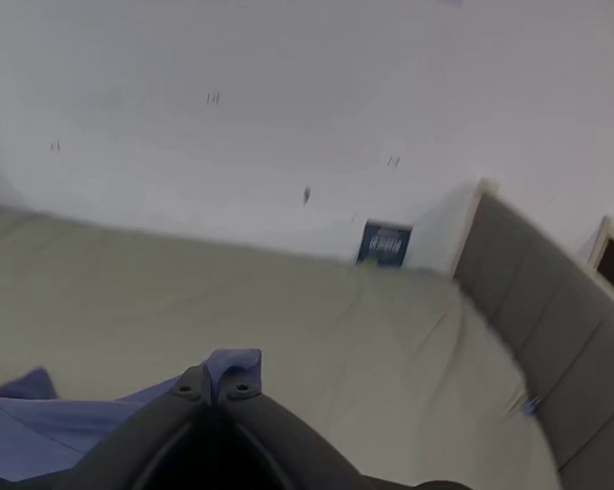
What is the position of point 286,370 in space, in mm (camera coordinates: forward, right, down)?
(676, -35, 266)

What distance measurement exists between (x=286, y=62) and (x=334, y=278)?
0.702 metres

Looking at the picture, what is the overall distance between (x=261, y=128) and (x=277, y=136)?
0.192ft

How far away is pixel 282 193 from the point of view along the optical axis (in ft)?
3.668

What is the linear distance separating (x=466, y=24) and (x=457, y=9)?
0.205 ft

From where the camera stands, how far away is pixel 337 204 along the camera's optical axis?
3.810ft

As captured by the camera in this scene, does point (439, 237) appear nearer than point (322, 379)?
No

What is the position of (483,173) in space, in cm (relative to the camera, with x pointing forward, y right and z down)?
(118.3, 69.6, -25.9)

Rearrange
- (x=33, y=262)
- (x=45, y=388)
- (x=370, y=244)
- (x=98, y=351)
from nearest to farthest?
(x=45, y=388)
(x=98, y=351)
(x=33, y=262)
(x=370, y=244)

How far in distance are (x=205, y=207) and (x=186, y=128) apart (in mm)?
280

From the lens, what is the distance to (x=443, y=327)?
895 mm

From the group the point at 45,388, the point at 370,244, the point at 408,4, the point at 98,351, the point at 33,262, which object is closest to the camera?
the point at 45,388

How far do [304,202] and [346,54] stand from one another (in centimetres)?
51.6

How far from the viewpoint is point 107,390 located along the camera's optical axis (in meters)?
0.507

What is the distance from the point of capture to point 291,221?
1165mm

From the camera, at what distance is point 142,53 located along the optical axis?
85.7 cm

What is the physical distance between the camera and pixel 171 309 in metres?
0.775

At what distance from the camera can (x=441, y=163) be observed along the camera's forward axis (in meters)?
1.145

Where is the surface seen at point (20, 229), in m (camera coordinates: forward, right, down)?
(0.945, -1.089, -0.051)

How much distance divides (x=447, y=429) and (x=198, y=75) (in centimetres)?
114.4

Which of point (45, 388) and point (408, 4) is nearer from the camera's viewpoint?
point (45, 388)

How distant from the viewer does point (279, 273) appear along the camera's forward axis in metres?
1.048

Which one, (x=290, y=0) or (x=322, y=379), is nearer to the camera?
(x=322, y=379)
